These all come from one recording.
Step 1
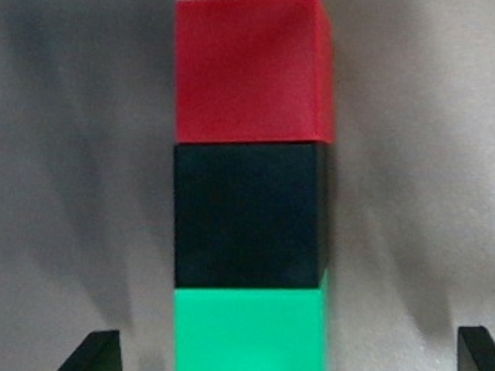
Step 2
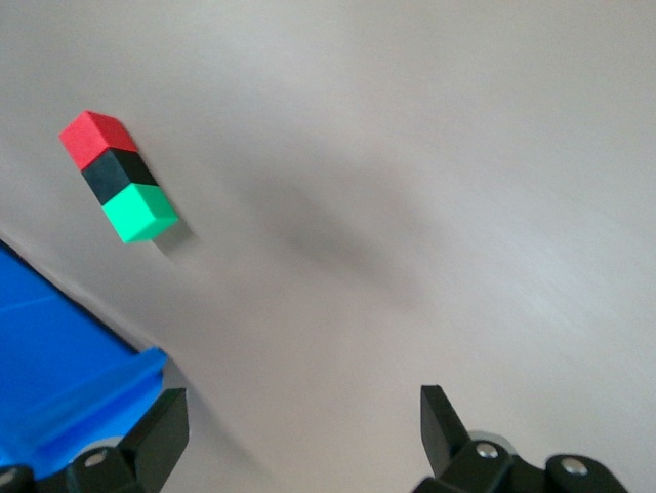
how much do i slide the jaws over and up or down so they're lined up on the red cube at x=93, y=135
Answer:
Left: 17.5 centimetres / up: 13.0 centimetres.
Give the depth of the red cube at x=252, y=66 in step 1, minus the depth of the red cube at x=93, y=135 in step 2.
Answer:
-18.0 centimetres.
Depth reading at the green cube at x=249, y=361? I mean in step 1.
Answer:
Approx. 12.7 centimetres.
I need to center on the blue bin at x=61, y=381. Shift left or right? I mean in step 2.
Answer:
Left.
